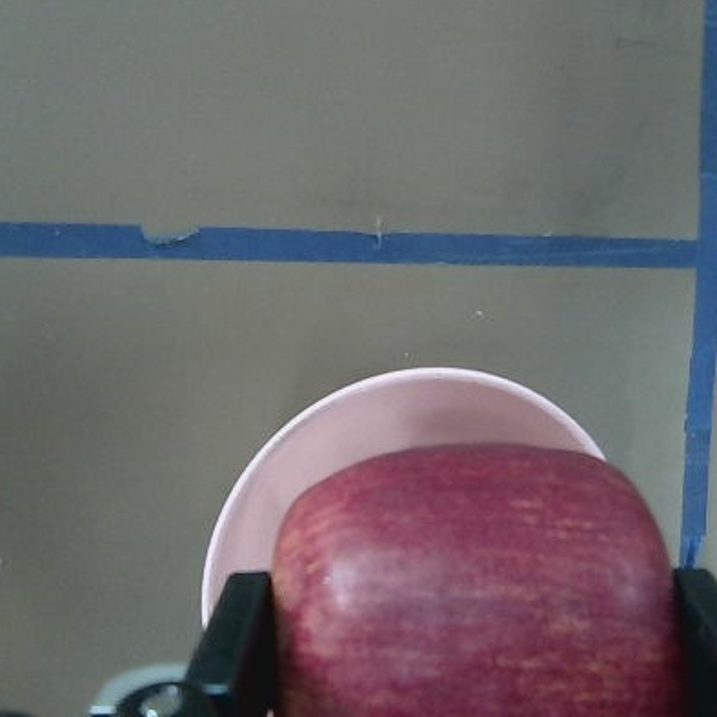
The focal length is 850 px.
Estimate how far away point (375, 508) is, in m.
0.15
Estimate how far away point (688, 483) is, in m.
0.31
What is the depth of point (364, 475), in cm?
15.6
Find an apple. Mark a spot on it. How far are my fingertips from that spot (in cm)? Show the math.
Where the fingertips would meet: at (467, 614), depth ~ 15.9 cm
Apple: at (472, 630), depth ~ 13.3 cm
Forward = object depth - fingertip depth = 13.3 - 15.9 = -2.6 cm
Right of the fingertips ~ -0.1 cm
Down from the fingertips ~ -0.4 cm
Distance = sqrt(forward**2 + right**2 + down**2) = sqrt((-2.6)**2 + (-0.1)**2 + (-0.4)**2) = 2.6 cm
